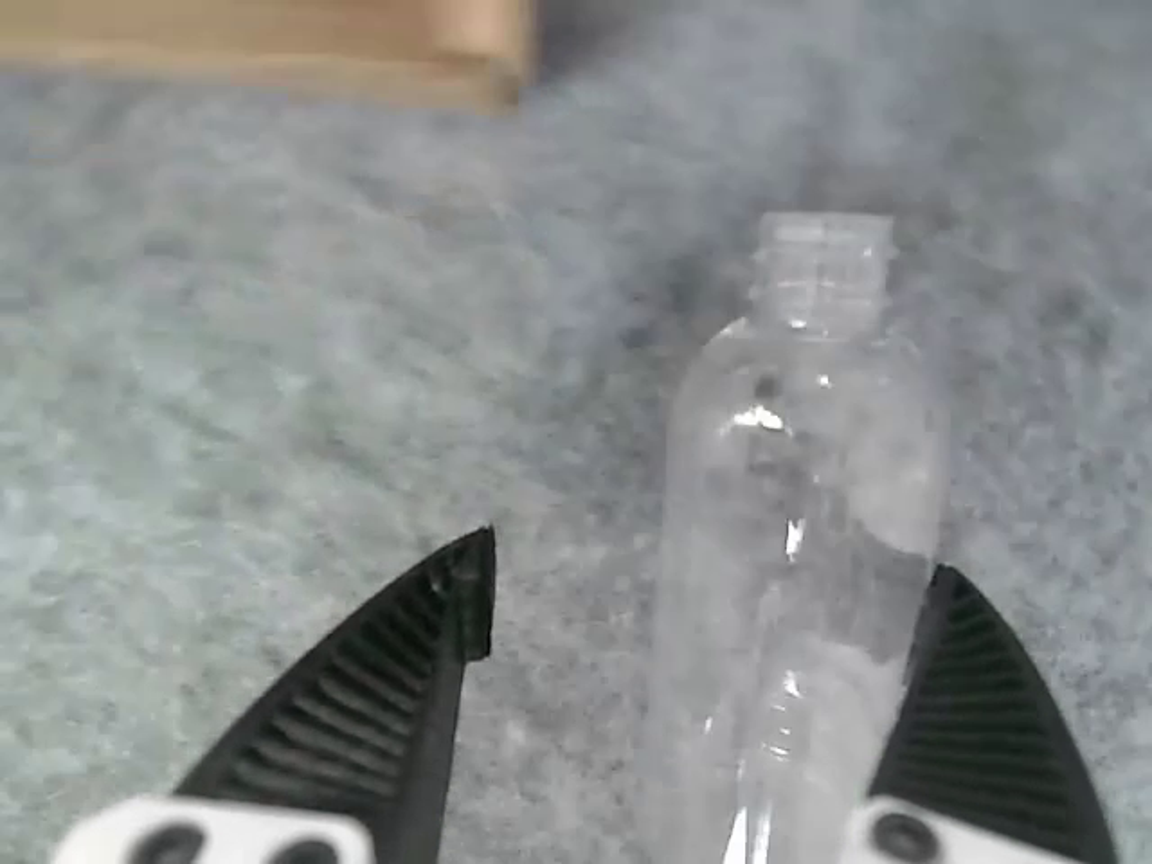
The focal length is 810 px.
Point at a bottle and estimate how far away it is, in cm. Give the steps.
Position in the image: (805, 490)
Opposite edges: (662, 531), (933, 554)
Size in the image = sqrt((933 - 662)^2 + (554 - 531)^2) = 272 px
Actual size ≈ 5.0 cm
Depth = focal length * actual size / size in the image = 810 * 5.0 / 272 = 14.9 cm
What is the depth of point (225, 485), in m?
0.15
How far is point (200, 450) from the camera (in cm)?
14.7
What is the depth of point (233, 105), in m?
0.13
